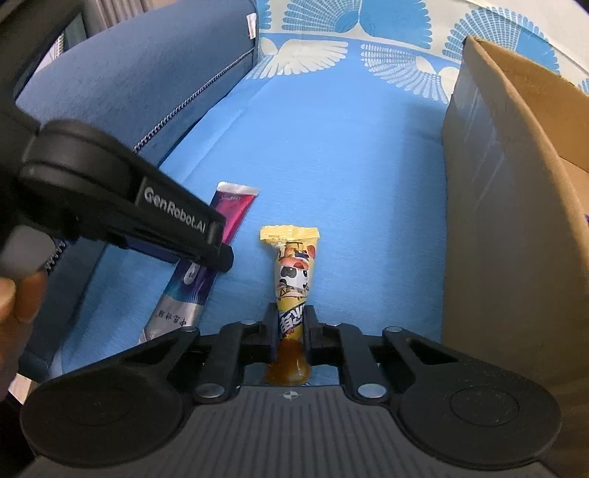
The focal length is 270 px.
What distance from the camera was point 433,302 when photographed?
0.17 m

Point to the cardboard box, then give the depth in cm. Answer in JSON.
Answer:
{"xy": [508, 227], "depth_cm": 10.1}

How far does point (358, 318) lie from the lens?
0.17m

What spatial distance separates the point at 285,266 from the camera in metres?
0.14

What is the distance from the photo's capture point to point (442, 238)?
20.3 cm

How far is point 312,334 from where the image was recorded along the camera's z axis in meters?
0.10

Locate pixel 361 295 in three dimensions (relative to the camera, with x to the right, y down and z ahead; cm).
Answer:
(4.8, 3.4, 18.4)

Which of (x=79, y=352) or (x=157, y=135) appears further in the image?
(x=157, y=135)

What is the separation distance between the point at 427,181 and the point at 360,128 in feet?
0.34

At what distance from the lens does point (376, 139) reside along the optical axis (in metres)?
0.28

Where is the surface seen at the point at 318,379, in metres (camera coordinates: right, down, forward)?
(0.015, 0.075, 0.141)

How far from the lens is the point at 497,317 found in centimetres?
9.6

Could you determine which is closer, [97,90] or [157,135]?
[97,90]

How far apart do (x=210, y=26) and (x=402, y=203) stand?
0.36m

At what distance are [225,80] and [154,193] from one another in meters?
0.39

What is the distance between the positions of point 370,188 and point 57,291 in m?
0.30

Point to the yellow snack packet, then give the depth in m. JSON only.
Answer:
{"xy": [292, 279], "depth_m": 0.141}

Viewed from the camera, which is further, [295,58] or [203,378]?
[295,58]

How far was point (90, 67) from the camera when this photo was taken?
0.560ft
